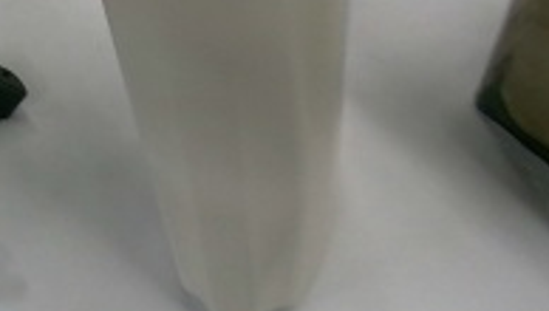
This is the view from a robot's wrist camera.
* **nearest to cam (the surface at [216, 207]|the surface at [541, 295]):** The surface at [216, 207].
* **larger camera distance the surface at [425, 303] or the surface at [261, 255]:** The surface at [425, 303].
* **the surface at [374, 162] depth value:** 0.245 metres.
* **farther from camera (the surface at [165, 4] vs the surface at [488, 83]):** The surface at [488, 83].
* **the surface at [165, 4] → the surface at [216, 207] length:** 0.063 metres.
